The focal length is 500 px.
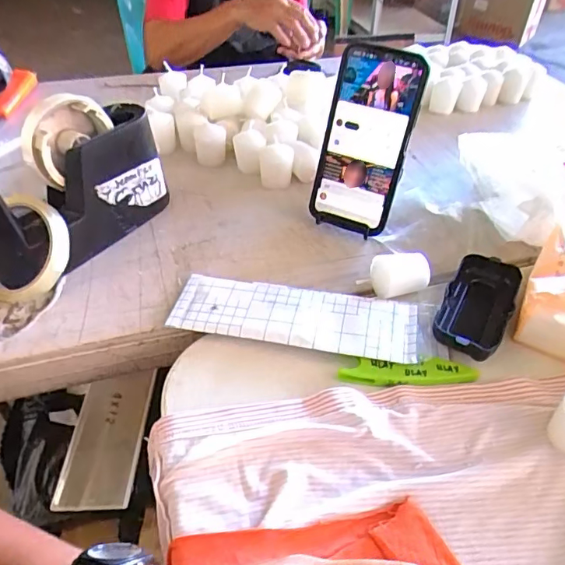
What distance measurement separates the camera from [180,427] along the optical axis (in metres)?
0.349

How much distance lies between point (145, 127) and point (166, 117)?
16.7 cm

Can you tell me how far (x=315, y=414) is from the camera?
0.355 m

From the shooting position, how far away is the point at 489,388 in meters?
0.375

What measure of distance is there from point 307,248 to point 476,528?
0.281 m

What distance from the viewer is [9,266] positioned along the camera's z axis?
439mm

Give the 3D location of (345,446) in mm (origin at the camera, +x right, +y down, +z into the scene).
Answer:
(43, 111, 339)

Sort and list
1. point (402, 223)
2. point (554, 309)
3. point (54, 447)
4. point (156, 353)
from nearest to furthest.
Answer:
point (554, 309) → point (156, 353) → point (402, 223) → point (54, 447)

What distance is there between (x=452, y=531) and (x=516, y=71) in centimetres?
70.9

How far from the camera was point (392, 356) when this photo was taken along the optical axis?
38.5 centimetres

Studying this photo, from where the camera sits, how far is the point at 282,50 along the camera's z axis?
95.4cm

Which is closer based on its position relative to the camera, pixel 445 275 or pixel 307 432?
pixel 307 432

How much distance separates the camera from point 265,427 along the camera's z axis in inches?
13.73

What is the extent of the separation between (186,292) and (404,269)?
0.193m

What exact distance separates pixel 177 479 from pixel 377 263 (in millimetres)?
243

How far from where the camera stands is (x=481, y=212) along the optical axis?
535 mm

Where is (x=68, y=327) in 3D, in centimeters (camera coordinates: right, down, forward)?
(-17.9, 3.7, 41.8)

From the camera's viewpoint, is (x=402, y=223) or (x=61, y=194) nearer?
(x=61, y=194)

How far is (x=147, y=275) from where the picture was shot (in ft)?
1.499

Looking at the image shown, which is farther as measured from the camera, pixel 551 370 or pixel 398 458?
pixel 551 370

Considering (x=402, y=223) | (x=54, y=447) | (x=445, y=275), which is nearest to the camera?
(x=445, y=275)

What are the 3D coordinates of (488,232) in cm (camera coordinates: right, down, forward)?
(21.1, -5.2, 51.3)

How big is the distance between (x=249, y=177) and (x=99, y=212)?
193 mm
